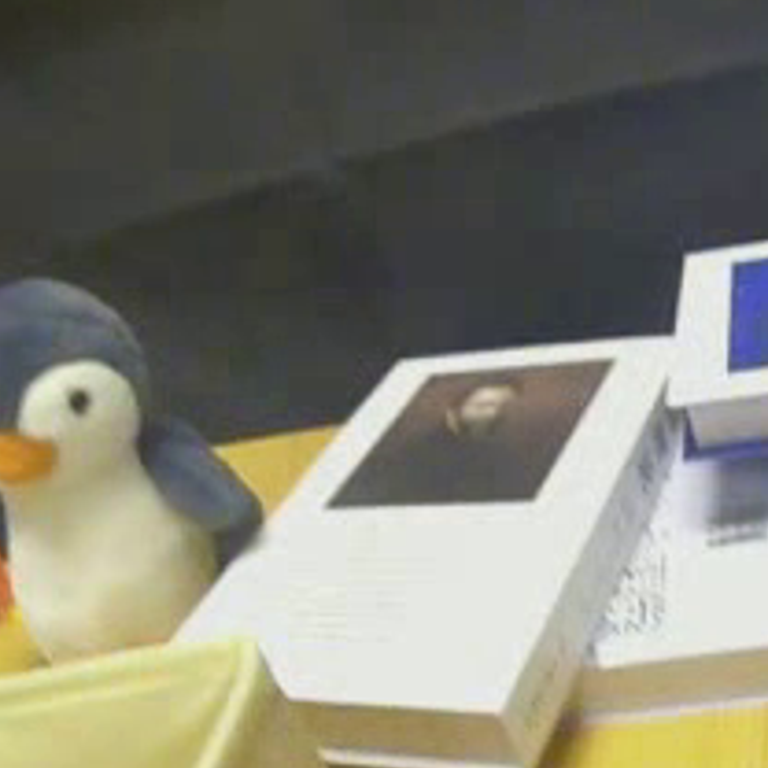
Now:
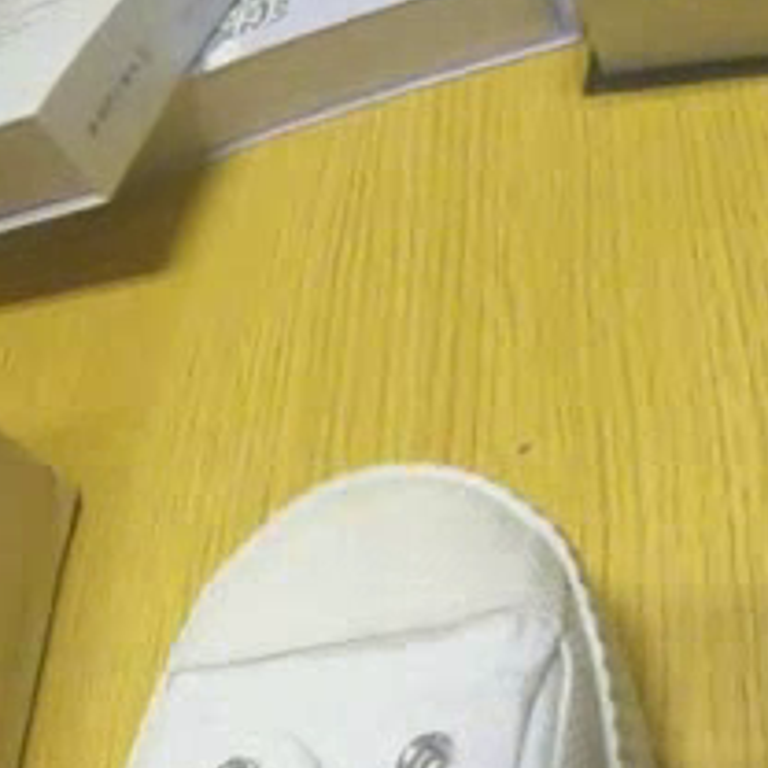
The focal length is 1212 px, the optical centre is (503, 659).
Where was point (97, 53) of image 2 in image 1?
[537, 659]
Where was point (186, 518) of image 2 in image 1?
out of view
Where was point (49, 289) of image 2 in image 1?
out of view
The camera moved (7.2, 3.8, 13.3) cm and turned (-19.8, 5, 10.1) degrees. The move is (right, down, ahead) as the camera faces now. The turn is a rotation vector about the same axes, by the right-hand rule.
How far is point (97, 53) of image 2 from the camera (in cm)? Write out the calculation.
Same point in image 1: (537, 659)
Lens distortion: too large to triangulate
Estimated depth ≈ 27.6 cm
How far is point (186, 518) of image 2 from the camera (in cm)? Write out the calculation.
Same point in image 1: out of view, so can't triangulate
Estimated depth ≈ 26.9 cm
